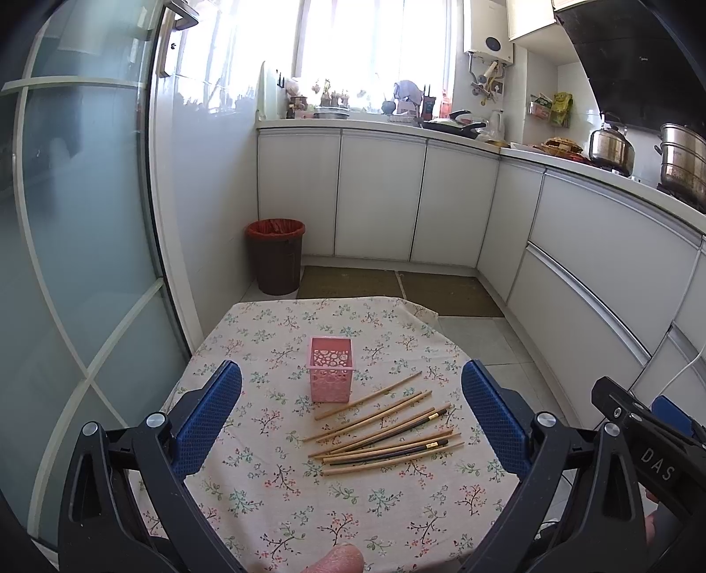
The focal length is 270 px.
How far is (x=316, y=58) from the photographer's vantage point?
4.452ft

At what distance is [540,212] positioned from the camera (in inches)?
33.48

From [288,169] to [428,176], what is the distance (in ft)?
2.174

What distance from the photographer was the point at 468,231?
133.0cm

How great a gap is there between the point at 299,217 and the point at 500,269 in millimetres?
1015

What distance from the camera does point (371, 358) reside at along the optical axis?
56.4 centimetres

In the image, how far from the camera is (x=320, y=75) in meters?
1.414

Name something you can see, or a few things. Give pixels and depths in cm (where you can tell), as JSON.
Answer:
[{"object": "pink perforated holder", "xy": [331, 368], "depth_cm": 40.2}, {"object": "glass door", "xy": [80, 221]}, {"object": "floral tablecloth", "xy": [283, 507], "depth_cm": 27.6}, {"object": "red liner", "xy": [276, 228]}]

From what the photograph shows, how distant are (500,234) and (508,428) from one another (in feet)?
4.360

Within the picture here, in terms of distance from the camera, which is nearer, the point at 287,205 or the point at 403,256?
the point at 287,205

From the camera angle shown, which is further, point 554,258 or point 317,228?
point 317,228

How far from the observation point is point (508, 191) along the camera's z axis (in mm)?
1080

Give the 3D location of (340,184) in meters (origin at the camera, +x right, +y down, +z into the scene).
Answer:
(-0.058, -0.486, 1.213)

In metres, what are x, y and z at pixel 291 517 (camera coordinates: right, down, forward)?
(-0.085, 0.312, 0.264)

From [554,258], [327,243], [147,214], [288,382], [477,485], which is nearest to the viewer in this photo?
[477,485]

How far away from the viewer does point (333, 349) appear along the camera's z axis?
472mm

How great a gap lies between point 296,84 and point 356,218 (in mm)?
1025

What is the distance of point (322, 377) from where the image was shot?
41.8 cm
